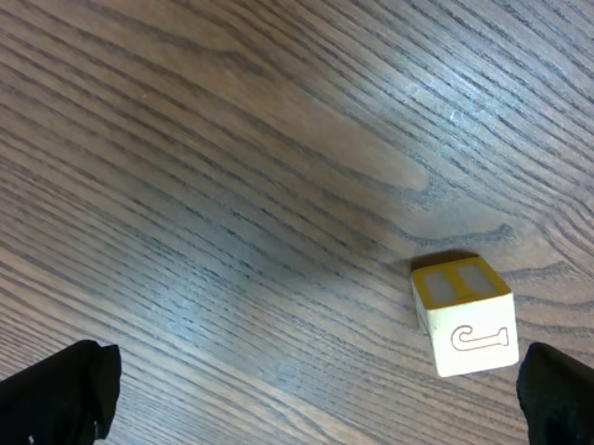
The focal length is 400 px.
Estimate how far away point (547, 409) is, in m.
0.079
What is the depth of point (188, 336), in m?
0.184
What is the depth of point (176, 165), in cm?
15.6
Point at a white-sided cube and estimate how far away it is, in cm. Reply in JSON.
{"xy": [463, 292], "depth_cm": 14.4}
